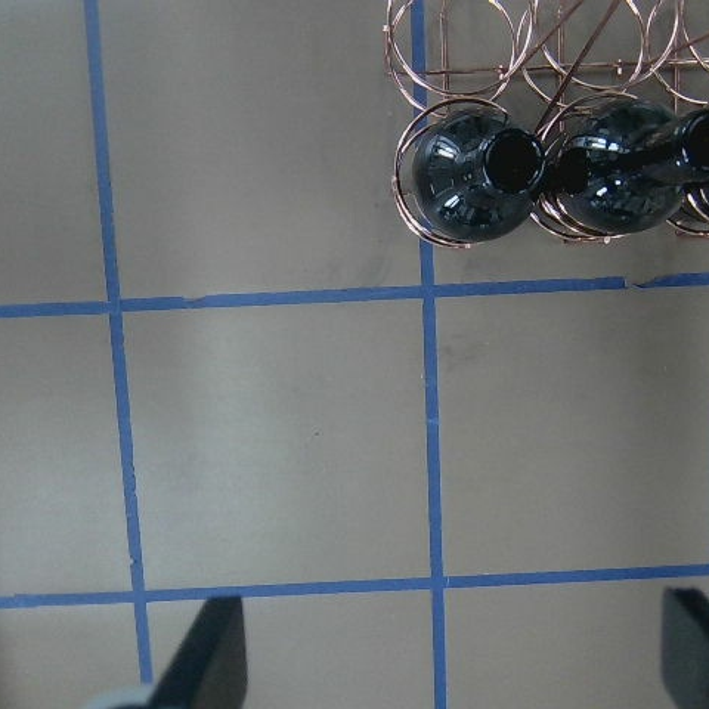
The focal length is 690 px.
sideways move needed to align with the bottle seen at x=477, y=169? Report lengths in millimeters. 21 millimeters right, more or less.
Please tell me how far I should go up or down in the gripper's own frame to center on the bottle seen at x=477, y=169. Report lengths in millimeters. Shift 120 millimeters up.
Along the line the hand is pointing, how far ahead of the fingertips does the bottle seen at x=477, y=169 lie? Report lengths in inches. The bottle seen at x=477, y=169: 5.4 inches.
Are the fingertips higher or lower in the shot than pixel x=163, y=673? In the shot, the fingertips appear higher than pixel x=163, y=673.
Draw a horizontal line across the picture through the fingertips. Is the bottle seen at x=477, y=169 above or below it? In the picture, the bottle seen at x=477, y=169 is above the fingertips.
